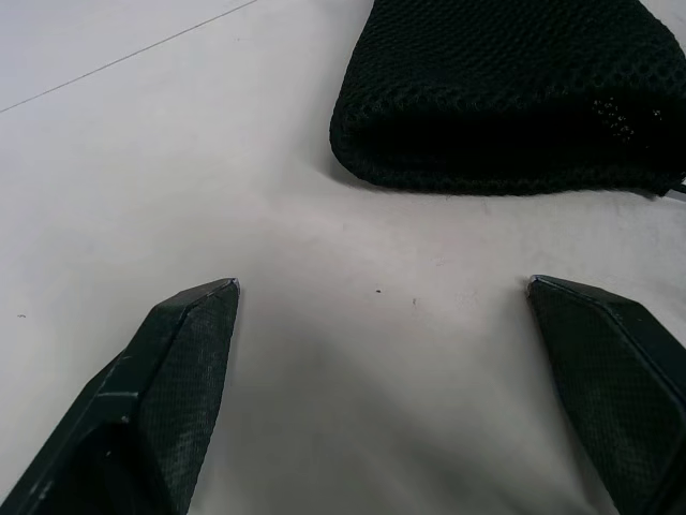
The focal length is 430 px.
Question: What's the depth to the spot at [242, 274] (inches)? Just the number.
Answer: 4.4

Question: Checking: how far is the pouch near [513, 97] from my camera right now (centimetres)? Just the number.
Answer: 10.5

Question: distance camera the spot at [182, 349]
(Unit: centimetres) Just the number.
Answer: 6.9

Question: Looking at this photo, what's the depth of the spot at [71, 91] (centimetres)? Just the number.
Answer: 18.4

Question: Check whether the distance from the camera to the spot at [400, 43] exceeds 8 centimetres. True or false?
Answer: true

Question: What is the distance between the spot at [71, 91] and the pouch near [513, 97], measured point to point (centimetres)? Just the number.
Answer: 18.4

